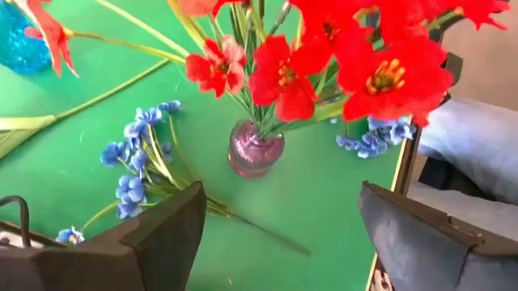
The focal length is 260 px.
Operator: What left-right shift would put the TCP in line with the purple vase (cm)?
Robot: 1.7 to the left
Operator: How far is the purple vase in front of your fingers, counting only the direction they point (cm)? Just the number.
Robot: 15.5
